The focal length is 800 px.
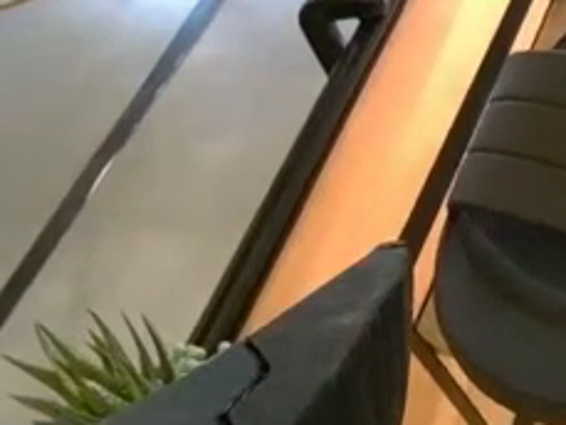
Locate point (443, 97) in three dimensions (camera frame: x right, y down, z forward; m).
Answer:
(0.119, -0.085, 0.582)

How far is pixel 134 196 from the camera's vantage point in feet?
6.850

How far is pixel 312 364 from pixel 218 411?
0.033ft

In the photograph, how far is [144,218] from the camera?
202.4 cm

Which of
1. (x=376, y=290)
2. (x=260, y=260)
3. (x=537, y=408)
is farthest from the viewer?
(x=260, y=260)

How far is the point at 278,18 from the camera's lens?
2300 mm

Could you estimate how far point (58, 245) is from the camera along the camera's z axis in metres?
2.092

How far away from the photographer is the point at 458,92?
1.902ft

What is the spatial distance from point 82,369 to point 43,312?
160.2 cm

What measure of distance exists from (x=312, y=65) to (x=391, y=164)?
1.590 meters

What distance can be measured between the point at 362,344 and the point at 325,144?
0.520 metres

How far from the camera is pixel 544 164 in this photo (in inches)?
10.53

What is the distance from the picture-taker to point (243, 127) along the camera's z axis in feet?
6.814

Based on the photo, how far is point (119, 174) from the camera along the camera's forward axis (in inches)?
85.32

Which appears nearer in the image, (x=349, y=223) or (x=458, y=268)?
(x=458, y=268)

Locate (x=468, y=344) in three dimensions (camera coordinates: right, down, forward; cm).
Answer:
(6.4, 4.6, 27.2)

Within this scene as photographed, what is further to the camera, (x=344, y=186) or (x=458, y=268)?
(x=344, y=186)

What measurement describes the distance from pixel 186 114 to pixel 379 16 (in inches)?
62.35

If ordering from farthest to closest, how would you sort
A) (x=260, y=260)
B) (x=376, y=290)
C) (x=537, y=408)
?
(x=260, y=260) > (x=537, y=408) > (x=376, y=290)

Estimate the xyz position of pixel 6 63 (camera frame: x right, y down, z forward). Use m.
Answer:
(-0.838, -0.474, 2.722)

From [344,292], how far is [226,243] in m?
1.780

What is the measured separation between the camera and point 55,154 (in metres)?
2.327

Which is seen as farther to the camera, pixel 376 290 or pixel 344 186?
pixel 344 186
